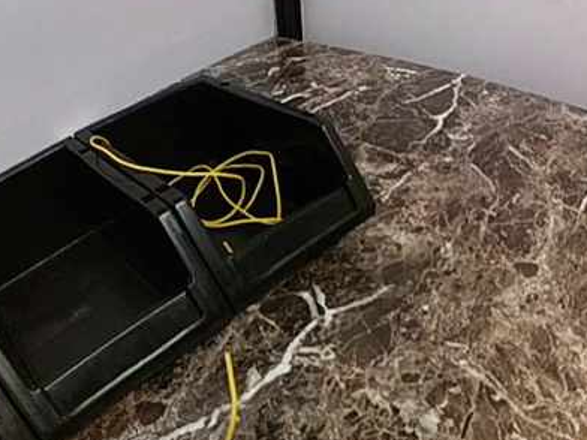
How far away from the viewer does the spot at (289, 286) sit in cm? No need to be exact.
32 centimetres

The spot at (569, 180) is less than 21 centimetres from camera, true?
No

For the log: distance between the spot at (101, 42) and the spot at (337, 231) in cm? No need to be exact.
41 centimetres

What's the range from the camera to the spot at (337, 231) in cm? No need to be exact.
31 centimetres

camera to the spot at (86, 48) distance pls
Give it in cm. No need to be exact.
54 centimetres

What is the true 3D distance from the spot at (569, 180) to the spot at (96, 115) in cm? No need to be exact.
51 centimetres

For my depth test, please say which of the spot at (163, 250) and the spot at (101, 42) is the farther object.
The spot at (101, 42)

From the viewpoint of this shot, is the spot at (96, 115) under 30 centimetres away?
No

